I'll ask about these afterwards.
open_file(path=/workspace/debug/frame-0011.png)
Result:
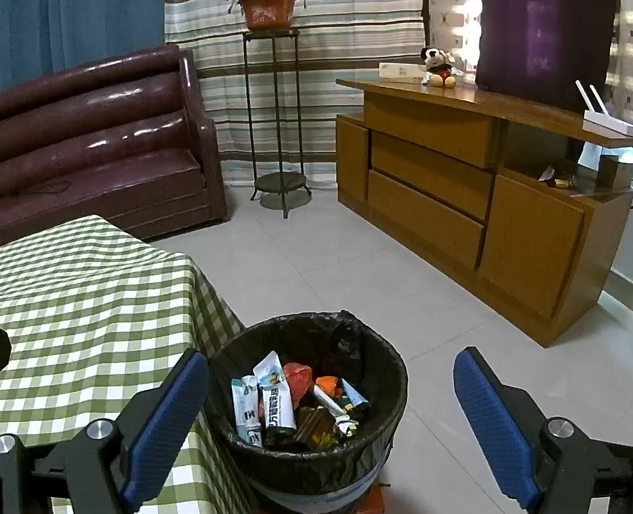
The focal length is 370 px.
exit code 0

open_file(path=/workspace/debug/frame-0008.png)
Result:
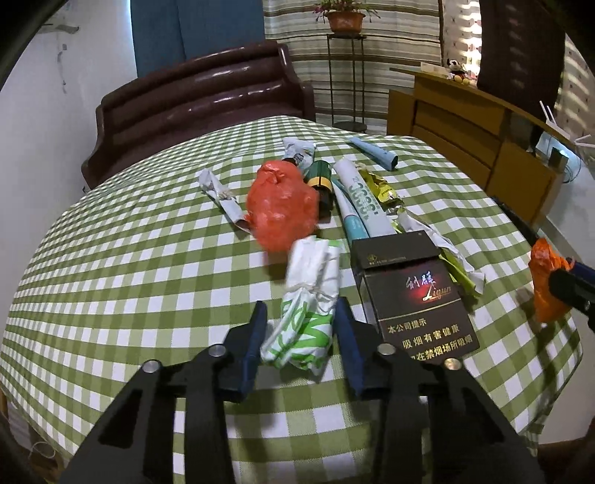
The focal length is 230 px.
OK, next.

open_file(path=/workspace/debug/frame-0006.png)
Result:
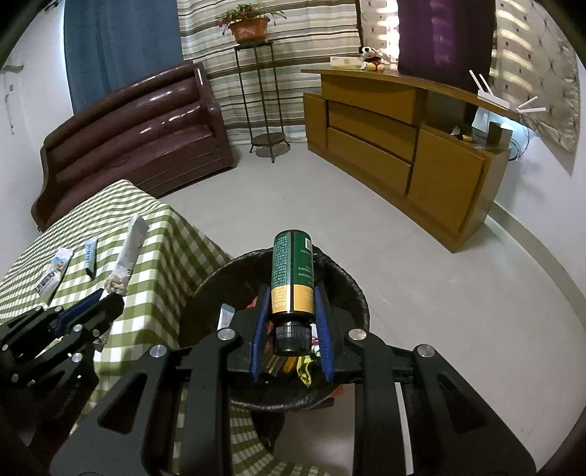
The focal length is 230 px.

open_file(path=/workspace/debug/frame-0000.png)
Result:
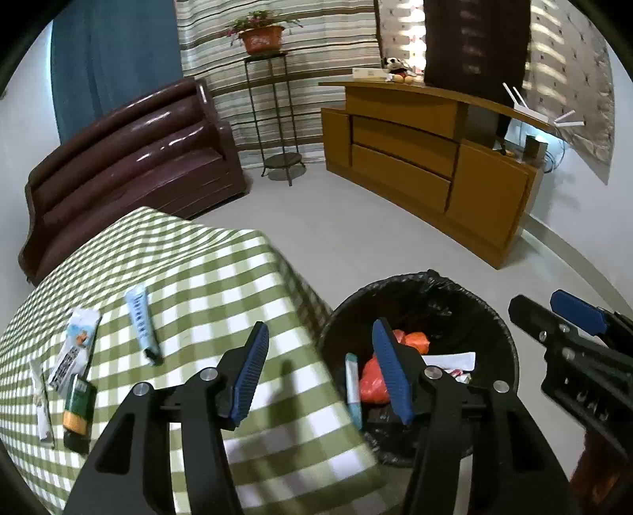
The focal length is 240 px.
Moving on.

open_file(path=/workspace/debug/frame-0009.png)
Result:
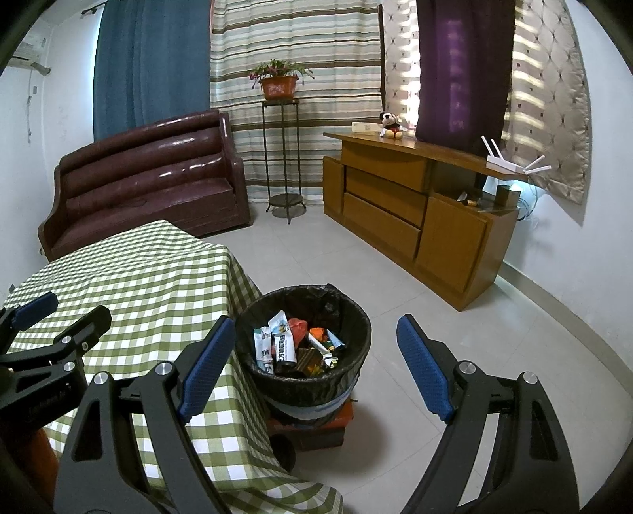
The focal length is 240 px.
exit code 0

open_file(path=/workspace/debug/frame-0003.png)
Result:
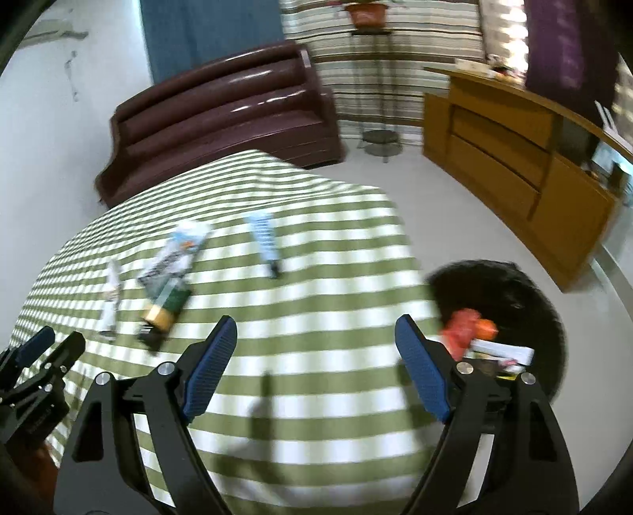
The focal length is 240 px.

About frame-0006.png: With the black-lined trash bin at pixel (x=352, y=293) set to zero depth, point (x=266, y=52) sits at 106.9 cm.
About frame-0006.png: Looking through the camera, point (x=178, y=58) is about 140.2 cm away.
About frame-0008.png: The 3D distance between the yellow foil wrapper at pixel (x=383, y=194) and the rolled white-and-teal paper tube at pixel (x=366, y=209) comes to 3.8 cm.
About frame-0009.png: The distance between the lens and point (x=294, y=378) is 35.9 cm.
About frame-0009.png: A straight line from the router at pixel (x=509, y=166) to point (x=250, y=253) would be 155.4 cm long.
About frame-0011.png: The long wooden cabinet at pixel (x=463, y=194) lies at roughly 115.7 cm from the camera.
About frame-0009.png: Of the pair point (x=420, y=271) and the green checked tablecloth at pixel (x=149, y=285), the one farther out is point (x=420, y=271).
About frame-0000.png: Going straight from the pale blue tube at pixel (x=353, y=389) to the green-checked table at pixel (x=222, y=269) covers 17.9 cm.
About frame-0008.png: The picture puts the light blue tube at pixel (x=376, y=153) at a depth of 24.8 cm.
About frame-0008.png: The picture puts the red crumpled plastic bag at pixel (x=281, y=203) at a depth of 14.8 cm.
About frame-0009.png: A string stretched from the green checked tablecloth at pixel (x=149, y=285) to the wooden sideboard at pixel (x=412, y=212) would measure 113.2 cm.
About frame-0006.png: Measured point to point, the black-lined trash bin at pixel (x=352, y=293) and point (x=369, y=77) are 94.0 cm apart.
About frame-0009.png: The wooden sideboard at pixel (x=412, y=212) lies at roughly 114.1 cm from the camera.
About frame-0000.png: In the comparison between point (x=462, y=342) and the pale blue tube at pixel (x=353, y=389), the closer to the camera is the pale blue tube at pixel (x=353, y=389).
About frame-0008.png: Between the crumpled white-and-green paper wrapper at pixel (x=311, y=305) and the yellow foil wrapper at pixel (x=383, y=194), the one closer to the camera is the crumpled white-and-green paper wrapper.
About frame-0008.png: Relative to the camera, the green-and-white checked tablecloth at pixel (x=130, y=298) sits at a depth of 14.9 cm.
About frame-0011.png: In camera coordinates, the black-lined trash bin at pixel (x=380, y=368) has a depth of 42.0 cm.
